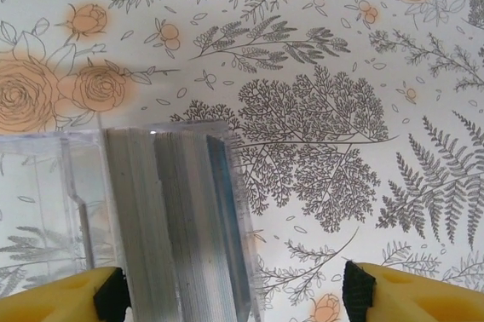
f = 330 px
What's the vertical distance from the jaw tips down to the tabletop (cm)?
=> 9.6 cm.
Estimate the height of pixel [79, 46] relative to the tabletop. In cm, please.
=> 0.0 cm.
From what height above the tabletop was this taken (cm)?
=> 18.9 cm.
